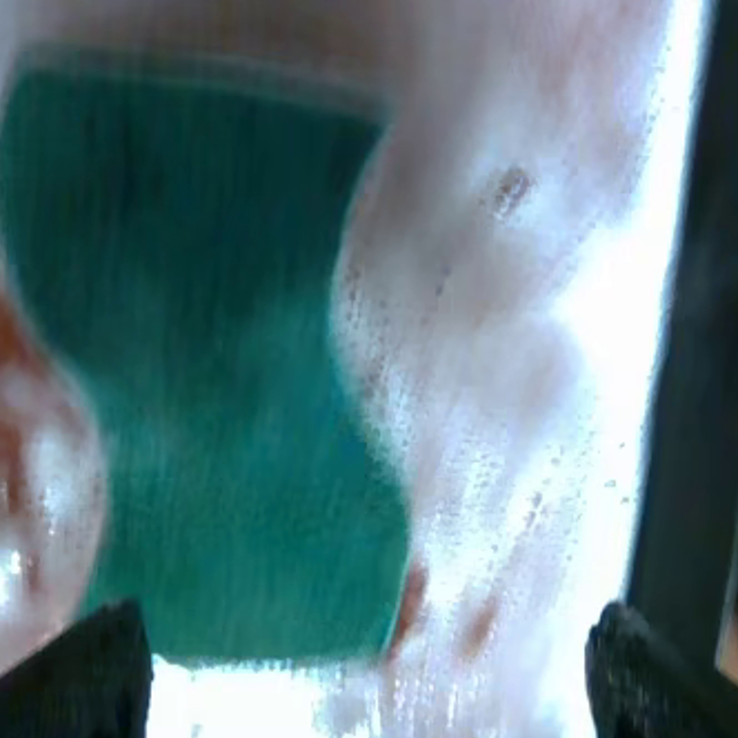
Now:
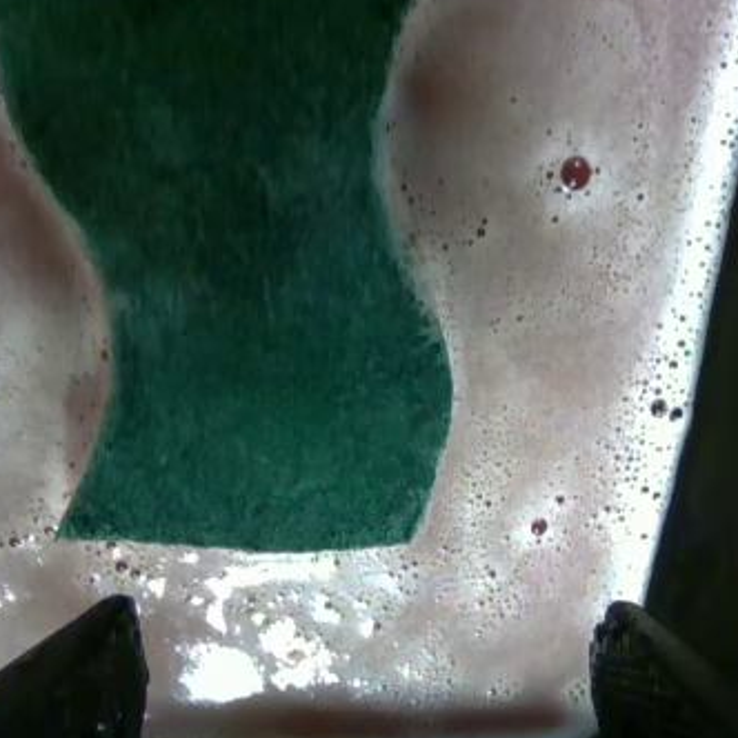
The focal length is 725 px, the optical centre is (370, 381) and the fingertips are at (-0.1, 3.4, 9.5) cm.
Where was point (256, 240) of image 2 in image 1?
[226, 390]
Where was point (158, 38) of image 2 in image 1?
[141, 217]
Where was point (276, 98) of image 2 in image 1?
[243, 264]
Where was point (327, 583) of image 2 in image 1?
[304, 700]
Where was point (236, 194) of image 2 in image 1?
[208, 349]
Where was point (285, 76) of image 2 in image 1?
[250, 246]
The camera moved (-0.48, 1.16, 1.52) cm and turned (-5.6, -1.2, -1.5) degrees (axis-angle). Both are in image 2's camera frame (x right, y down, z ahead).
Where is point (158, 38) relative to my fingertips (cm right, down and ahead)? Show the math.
Same point in image 1: (141, 217)
Lens distortion: small
Without the rotation = (141, 217) rotated by (5.6, 1.2, 1.5) degrees = (157, 136)
Shift in y = 136 - 38 = 98 px
Pixels from centre = 136 - 381 = -245 px
Depth = (focal length × move down - pixels from centre × move ahead) / shift = (725 × 1.16 - (-245) × 1.52) / 98 = (841 - (-372.4)) / 98 = 1213.4 / 98 = 12.4 cm
Right of the camera = (x - centre x) × depth / focal length = (158 - 370) × 12.4 / 725 = -3.6 cm
Down from the camera = (y - centre y) × depth / focal length = (38 - 381) × 12.4 / 725 = -5.9 cm
Offset = (right, down, depth) - fingertips = (-3.6, -5.9, 12.4) - (-0.1, 3.4, 9.5) = (-3.5, -9.3, 2.9) cm
If I closed now, would that point be between the fingertips? no
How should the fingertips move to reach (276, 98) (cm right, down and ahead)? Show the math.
Same point in image 1: (243, 264)
Lens distortion: small
Without the rotation = (243, 264) rotated by (5.6, 1.2, 1.5) degrees = (260, 187)
Shift in y = 187 - 98 = 89 px
Pixels from centre = 187 - 381 = -194 px
Depth = (focal length × move down - pixels from centre × move ahead) / shift = (725 × 1.16 - (-194) × 1.52) / 89 = (841 - (-294.88)) / 89 = 1135.88 / 89 = 12.8 cm
Right of the camera = (x - centre x) × depth / focal length = (276 - 370) × 12.8 / 725 = -1.7 cm
Down from the camera = (y - centre y) × depth / focal length = (98 - 381) × 12.8 / 725 = -5.0 cm
Offset = (right, down, depth) - fingertips = (-1.7, -5.0, 12.8) - (-0.1, 3.4, 9.5) = (-1.6, -8.4, 3.3) cm
If I closed now, would that point be between the fingertips? no
